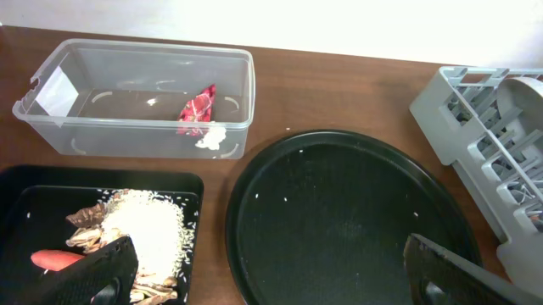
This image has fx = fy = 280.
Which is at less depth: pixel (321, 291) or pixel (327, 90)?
pixel (321, 291)
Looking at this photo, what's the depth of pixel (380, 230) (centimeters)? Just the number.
42
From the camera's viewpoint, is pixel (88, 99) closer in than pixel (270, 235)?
no
